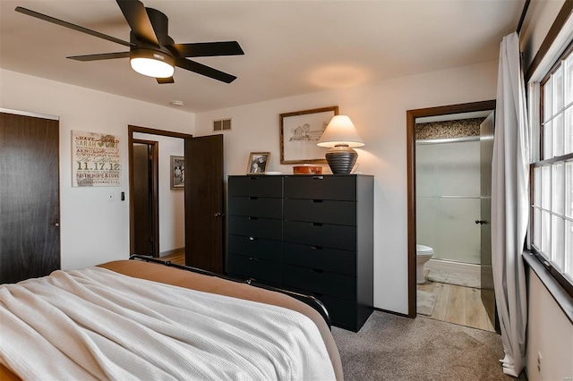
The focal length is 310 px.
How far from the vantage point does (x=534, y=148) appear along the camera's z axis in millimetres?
1989

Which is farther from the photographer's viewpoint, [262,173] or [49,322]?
[262,173]

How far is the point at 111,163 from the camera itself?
3.55m

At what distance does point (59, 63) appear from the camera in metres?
2.64

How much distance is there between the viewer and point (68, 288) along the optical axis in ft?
5.57

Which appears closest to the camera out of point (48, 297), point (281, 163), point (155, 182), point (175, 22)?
point (48, 297)

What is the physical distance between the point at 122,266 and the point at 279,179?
1.63 m

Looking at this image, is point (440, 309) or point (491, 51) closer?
point (491, 51)

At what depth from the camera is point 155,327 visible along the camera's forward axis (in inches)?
48.8

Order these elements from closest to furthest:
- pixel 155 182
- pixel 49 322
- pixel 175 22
pixel 49 322 < pixel 175 22 < pixel 155 182

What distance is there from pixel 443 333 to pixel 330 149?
6.56 feet

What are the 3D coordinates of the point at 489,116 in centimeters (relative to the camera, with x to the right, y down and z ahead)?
(183, -67, 278)

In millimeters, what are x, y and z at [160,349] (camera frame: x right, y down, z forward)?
(-448, 566, 1098)

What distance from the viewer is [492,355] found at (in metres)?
2.30

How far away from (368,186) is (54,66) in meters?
3.03

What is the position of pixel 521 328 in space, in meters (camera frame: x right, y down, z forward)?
(1.53, 0.90, 2.00)

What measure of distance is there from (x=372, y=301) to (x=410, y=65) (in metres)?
2.29

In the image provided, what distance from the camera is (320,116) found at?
11.4ft

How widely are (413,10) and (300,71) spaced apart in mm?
1163

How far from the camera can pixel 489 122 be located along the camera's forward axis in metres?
2.79

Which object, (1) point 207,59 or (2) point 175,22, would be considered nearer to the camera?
(2) point 175,22

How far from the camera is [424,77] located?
290cm

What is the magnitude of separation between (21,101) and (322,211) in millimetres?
3001
